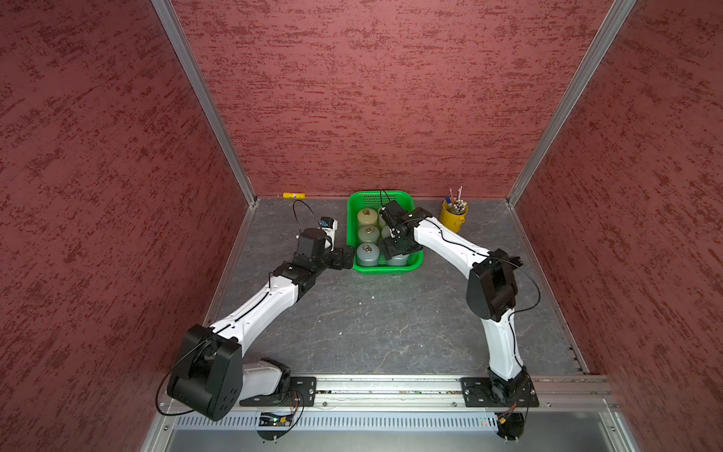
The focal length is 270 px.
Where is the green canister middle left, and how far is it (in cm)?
(368, 233), 99.7 cm
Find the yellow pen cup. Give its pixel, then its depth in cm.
(455, 221), 105.1 cm
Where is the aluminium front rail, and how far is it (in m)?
(356, 391), 0.768 m
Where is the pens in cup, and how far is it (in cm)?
(457, 206), 97.6 cm
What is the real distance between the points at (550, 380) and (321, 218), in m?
0.81
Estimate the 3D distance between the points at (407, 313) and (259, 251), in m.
0.60
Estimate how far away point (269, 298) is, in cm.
53.0
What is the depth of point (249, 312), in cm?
49.0
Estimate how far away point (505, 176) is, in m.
1.18
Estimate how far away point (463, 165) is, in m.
1.13
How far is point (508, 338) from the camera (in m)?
0.60
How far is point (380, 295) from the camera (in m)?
0.94
